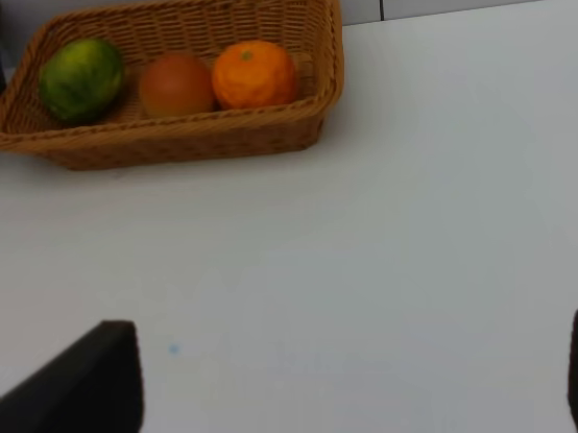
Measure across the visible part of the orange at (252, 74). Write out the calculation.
True span ≈ 7.3 cm
Edges: (213, 74), (295, 74)
Apparent span = 295 − 213 = 82 px
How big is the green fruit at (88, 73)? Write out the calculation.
True span ≈ 8.6 cm
Edges: (50, 112), (115, 47)
Apparent span = √((115 − 50)² + (112 − 47)²) = 92 px
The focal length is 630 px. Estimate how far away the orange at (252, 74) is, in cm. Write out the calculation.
Depth = focal length × true span ÷ apparent span = 630 × 7.3 ÷ 82 = 56.1 cm
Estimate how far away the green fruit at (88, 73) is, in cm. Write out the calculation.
Depth = focal length × true span ÷ apparent span = 630 × 8.6 ÷ 92 = 58.9 cm
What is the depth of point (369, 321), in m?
0.435
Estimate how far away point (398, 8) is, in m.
0.685
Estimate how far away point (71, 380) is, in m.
0.100
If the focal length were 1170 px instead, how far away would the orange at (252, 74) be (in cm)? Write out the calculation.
Depth = focal length × true span ÷ apparent span = 1170 × 7.3 ÷ 82 = 104.2 cm
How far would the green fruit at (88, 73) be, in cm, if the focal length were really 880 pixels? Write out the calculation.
Depth = focal length × true span ÷ apparent span = 880 × 8.6 ÷ 92 = 82.3 cm
